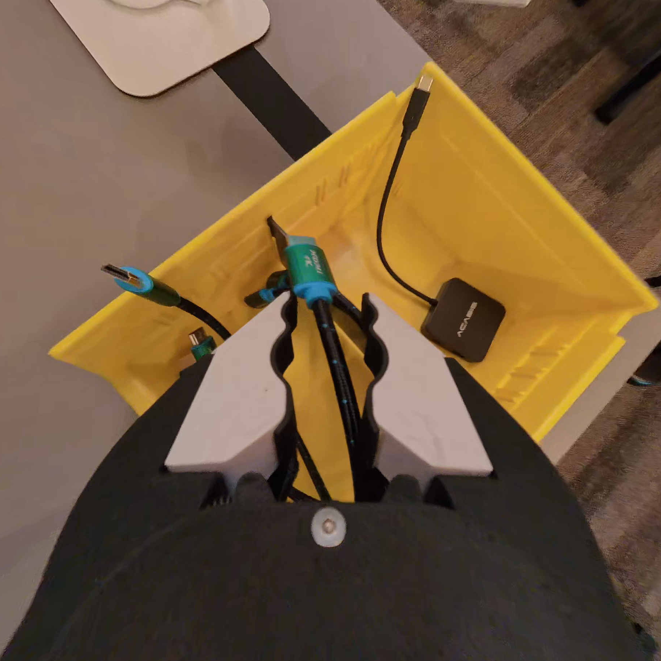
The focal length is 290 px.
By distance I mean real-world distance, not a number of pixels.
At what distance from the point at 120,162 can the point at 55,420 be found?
0.228 meters

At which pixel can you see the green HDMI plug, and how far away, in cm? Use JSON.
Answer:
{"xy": [305, 265], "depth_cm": 14.3}

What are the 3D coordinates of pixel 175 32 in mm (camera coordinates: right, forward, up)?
(-147, 273, 285)

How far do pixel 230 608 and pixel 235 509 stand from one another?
0.013 m

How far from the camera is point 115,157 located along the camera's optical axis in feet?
0.853

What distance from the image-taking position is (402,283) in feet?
0.866

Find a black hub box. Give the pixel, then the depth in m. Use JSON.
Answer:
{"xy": [462, 318], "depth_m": 0.263}

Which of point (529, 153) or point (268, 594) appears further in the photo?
point (529, 153)

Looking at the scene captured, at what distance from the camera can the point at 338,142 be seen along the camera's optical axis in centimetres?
17.6

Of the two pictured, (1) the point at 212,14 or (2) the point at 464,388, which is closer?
(2) the point at 464,388

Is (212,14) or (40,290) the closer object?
(40,290)

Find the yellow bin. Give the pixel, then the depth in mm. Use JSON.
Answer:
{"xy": [508, 188], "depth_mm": 198}

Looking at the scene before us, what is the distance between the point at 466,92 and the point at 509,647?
150.7cm

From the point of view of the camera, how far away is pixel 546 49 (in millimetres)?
1154

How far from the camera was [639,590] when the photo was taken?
987mm

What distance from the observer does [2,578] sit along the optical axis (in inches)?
8.67

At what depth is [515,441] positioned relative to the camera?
69 millimetres

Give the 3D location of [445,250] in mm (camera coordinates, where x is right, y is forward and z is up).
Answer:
(111, 282, 78)

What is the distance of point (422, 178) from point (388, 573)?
10.60 inches

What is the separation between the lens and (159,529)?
0.053m
